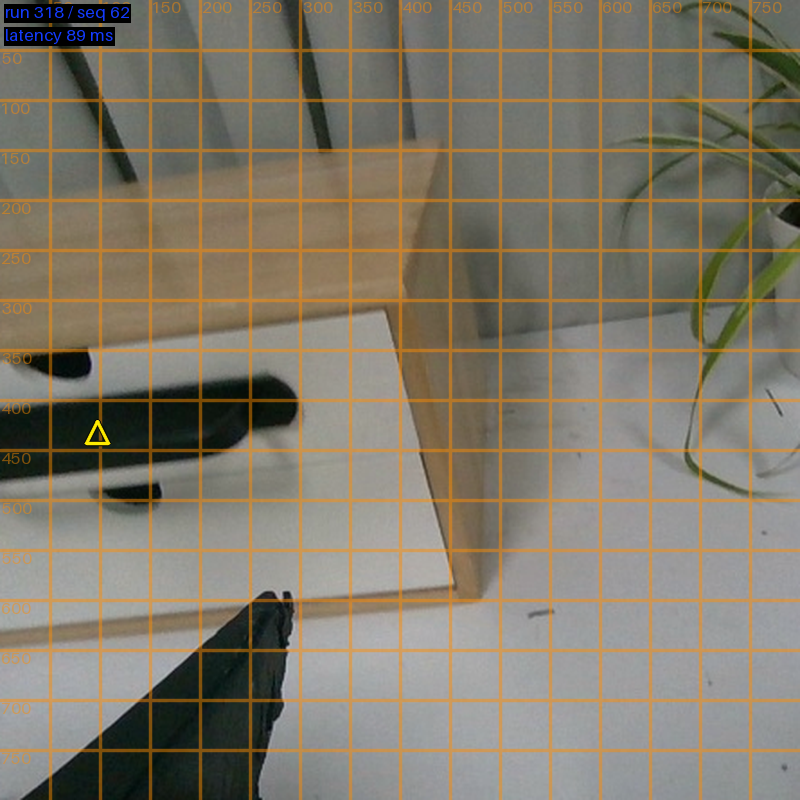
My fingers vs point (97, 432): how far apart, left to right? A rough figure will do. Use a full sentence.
To line the gripper up with point (97, 432), it needs to move 7 in to the left.

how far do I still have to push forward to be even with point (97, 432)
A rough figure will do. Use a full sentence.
Point (97, 432) lies ahead of the gripper tips, along the gripper axis, by 8 in.

